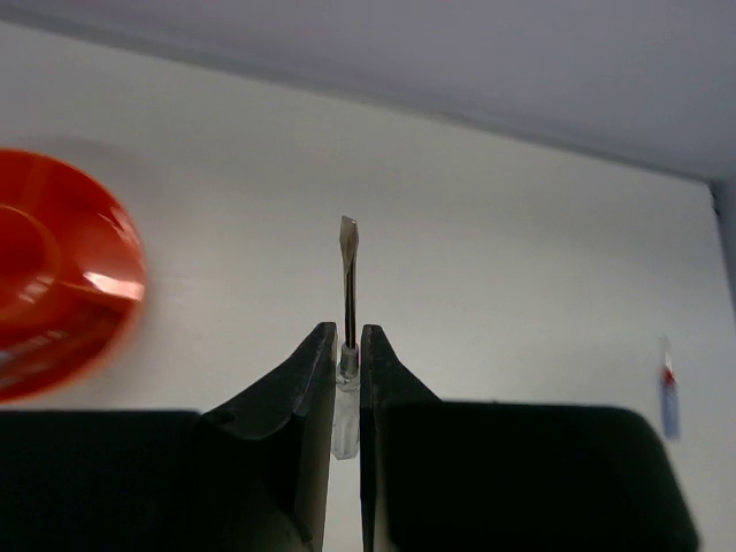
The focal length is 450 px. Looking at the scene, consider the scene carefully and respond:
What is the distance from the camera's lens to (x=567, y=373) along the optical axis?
0.511m

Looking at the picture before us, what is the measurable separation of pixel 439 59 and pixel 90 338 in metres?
0.399

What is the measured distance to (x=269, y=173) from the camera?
16.75 inches

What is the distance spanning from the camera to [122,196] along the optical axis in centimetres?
37.1

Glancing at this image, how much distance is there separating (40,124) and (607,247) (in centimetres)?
62.5

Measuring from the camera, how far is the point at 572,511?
0.029 metres

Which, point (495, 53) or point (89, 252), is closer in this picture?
point (89, 252)

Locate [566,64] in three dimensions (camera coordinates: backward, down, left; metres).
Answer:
(-0.456, -0.223, -0.208)

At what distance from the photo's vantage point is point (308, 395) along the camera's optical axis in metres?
0.093

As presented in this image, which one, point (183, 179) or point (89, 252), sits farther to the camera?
point (183, 179)

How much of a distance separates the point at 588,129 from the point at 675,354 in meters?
0.318

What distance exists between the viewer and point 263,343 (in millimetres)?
390

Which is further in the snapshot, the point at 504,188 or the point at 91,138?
the point at 504,188

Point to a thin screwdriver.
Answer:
[349,270]

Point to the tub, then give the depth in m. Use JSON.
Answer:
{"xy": [58, 288], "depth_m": 0.313}

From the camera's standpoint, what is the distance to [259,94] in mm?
439

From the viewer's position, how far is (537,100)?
1.685 feet

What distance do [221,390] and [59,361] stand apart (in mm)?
117

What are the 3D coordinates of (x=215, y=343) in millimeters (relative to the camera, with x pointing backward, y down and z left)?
(-375, 50, 124)
